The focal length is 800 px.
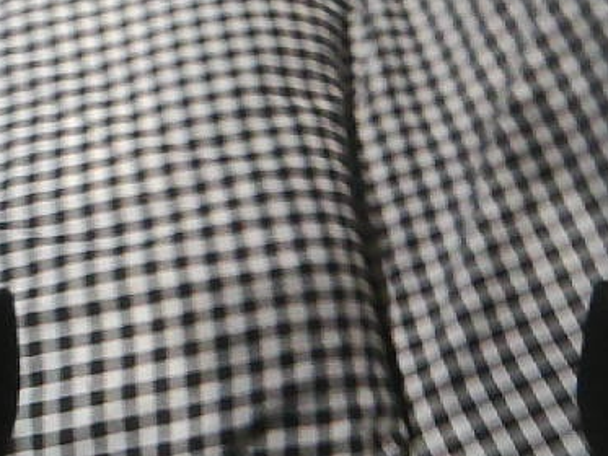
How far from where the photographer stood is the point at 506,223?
2.087ft

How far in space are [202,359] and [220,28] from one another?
28.8 cm

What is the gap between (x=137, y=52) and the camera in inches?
26.72

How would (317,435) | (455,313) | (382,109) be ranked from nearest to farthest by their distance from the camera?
1. (317,435)
2. (455,313)
3. (382,109)

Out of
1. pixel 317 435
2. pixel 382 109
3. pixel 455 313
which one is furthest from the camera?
pixel 382 109

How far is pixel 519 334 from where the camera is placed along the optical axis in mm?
603

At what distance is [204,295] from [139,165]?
0.125 meters

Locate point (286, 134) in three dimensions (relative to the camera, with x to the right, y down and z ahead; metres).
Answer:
(-0.014, -0.073, 0.627)

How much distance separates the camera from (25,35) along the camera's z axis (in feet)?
2.342

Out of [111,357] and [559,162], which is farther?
[559,162]

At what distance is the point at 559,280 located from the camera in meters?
0.615

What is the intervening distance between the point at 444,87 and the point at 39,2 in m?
0.378

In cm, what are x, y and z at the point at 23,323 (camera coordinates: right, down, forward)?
(-19.5, 6.6, 57.5)

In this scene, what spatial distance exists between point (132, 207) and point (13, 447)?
0.178 m

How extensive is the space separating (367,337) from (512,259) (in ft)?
0.451

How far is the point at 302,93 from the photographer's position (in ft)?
2.142

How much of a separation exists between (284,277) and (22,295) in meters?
0.188

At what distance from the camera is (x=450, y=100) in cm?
70.2

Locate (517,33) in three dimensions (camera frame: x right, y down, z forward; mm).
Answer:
(182, -165, 675)

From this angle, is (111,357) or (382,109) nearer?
(111,357)

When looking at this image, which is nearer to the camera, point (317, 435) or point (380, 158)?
point (317, 435)

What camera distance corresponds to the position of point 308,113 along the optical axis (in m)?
0.645

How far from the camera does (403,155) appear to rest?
683 mm
